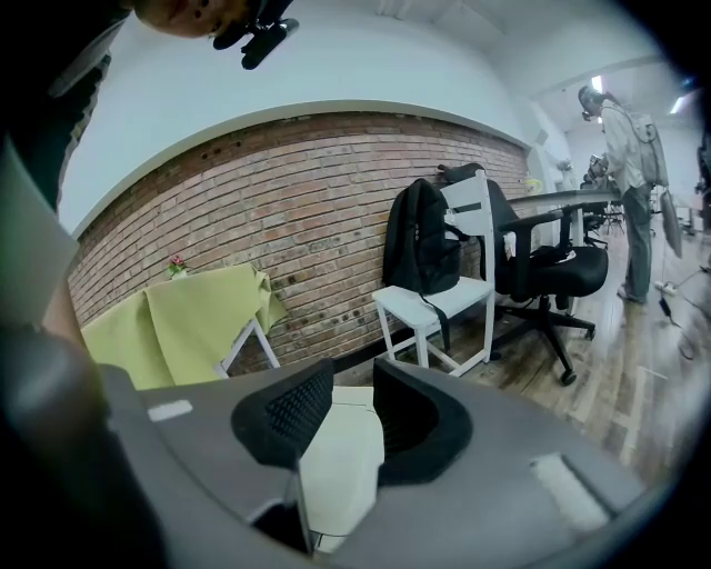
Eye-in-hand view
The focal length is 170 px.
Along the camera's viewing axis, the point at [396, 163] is 86 centimetres out.
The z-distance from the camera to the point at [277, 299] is 76 centimetres.
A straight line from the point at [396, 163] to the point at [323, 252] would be 67 centimetres long.
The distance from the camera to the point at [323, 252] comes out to 82 centimetres.
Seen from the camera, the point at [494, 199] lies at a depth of 80 centimetres.
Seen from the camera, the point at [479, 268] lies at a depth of 116 centimetres.
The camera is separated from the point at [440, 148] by 93 centimetres.
